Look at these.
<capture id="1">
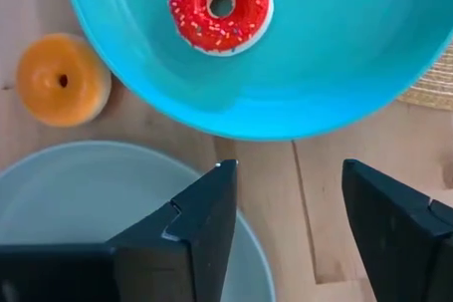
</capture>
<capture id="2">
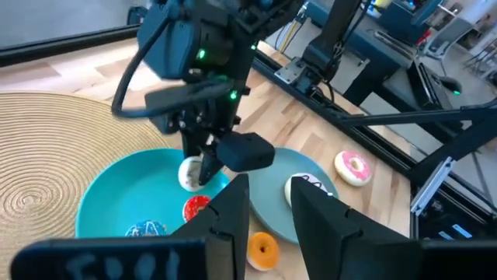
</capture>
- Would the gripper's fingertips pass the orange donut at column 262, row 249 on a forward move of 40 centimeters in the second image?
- yes
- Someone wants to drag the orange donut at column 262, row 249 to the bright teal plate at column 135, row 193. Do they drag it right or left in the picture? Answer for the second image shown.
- left
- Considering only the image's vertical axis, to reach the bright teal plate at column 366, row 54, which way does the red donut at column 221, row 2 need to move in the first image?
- down
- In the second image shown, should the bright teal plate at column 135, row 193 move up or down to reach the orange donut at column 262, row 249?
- down
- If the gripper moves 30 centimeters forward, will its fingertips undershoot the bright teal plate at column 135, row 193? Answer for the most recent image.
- no
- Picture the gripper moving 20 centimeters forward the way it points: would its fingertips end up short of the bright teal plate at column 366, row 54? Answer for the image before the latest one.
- no
